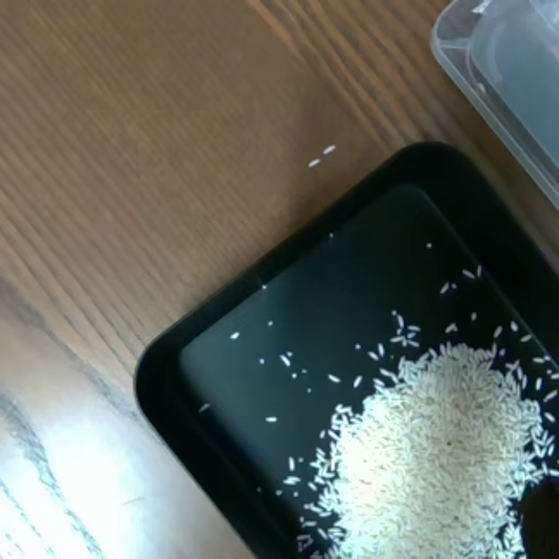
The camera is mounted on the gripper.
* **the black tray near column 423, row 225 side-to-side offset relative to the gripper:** 88 millimetres to the right
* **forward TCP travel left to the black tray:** 208 millimetres
